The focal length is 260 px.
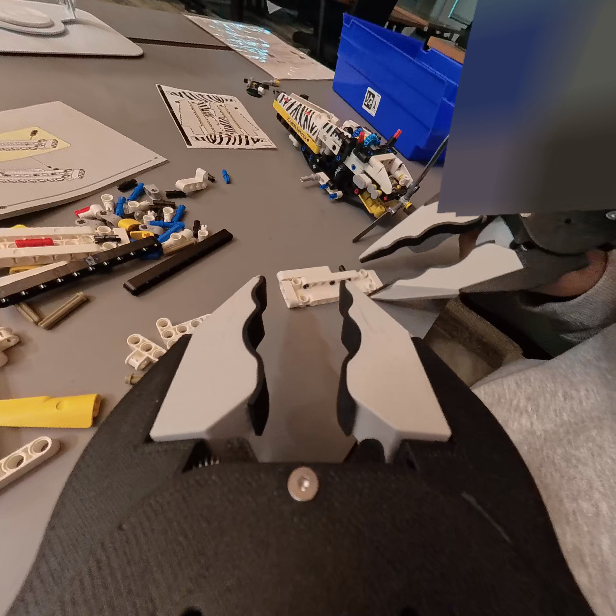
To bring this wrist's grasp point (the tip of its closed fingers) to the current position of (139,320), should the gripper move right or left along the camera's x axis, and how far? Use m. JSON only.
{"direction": "left", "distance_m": 0.102}

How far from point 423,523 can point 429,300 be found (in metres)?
0.220

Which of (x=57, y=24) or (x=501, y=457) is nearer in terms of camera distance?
(x=501, y=457)

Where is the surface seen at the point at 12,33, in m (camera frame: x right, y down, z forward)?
(-0.342, -0.317, 0.299)

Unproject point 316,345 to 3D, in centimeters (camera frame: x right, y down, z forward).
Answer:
(0.6, 2.6, 18.1)

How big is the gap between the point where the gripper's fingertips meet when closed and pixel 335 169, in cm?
20.4

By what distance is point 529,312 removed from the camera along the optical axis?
0.262m

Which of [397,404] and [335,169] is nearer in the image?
[397,404]

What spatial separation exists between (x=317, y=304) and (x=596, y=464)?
0.613 ft

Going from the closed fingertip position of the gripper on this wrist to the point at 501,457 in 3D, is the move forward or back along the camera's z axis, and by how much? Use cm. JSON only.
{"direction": "back", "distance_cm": 9.4}

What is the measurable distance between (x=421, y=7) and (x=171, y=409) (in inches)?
280.27

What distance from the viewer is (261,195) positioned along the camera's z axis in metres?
0.262

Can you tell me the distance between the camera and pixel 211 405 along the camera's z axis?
0.227ft

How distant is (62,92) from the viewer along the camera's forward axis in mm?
268

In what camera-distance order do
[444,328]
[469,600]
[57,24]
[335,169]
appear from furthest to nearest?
[57,24] → [335,169] → [444,328] → [469,600]

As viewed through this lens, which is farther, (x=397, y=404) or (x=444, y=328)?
(x=444, y=328)

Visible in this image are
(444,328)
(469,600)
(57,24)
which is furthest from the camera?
(57,24)

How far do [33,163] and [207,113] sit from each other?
206mm

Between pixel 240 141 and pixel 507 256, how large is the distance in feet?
0.989

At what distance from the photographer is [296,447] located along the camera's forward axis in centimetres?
14.1

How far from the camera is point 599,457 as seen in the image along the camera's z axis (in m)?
0.146

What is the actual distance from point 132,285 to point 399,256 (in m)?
0.232

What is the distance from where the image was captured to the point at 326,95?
1.633 ft

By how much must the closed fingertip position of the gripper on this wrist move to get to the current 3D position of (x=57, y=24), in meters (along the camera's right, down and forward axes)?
(-0.324, -0.352, 0.182)

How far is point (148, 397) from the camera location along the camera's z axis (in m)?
0.071

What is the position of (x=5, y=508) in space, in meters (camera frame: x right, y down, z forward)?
(-0.118, 0.078, 0.101)

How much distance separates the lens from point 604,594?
0.108 m
